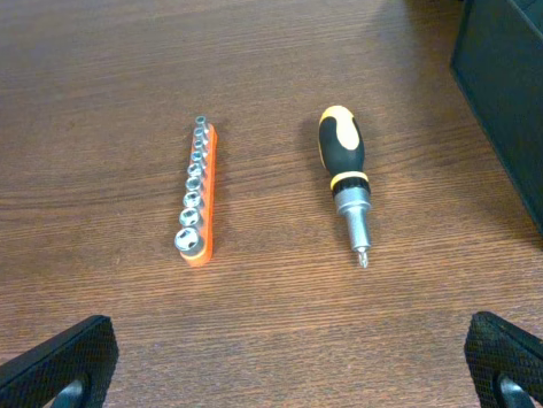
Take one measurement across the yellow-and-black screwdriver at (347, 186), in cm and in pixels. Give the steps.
Actual size: about 2.3 cm
Edge pixels: (331, 191), (367, 182)
Size in the image = sqrt((367 - 331)^2 + (191 - 182)^2) = 37 px
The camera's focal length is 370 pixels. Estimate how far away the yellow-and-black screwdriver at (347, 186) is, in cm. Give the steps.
Depth = focal length * actual size / size in the image = 370 * 2.3 / 37 = 23.0 cm
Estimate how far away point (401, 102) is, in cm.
30.1
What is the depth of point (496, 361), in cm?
8.2
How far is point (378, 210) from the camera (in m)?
0.25
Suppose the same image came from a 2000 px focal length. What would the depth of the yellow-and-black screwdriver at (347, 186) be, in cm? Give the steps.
Depth = focal length * actual size / size in the image = 2000 * 2.3 / 37 = 124.3 cm
